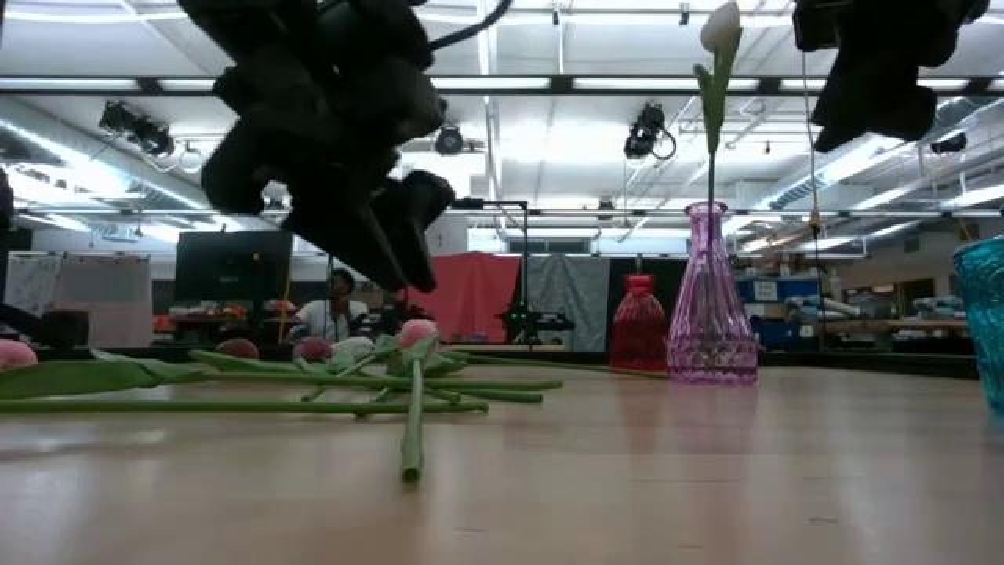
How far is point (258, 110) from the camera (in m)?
0.258
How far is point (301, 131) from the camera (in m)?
0.273
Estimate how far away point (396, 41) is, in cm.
36.0
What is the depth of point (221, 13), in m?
0.349
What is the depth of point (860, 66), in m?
0.350
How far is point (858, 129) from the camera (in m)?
0.378
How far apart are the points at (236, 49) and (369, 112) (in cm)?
14.5
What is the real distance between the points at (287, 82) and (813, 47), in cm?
42.1
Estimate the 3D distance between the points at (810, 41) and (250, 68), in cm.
44.3
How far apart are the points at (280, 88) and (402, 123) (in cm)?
8.9
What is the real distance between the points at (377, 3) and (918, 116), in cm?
42.0
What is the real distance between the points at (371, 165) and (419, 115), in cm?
5.6
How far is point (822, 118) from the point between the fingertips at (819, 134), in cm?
1.9
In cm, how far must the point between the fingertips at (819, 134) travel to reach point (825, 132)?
2.0
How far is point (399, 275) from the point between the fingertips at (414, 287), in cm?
2.0
